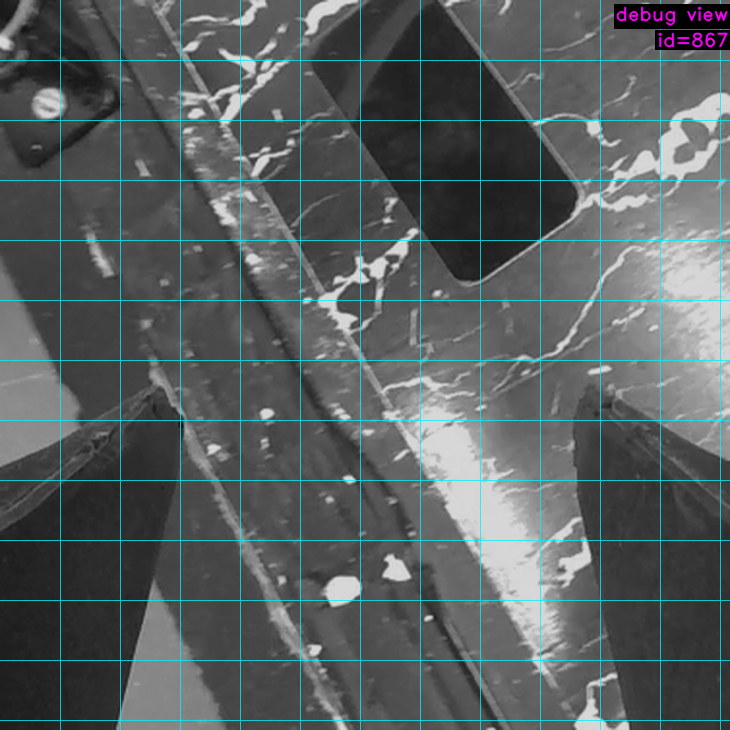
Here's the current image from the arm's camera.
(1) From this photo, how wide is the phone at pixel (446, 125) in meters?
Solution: Roughly 0.07 metres.
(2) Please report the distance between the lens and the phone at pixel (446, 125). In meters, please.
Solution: I'd estimate 0.36 metres.
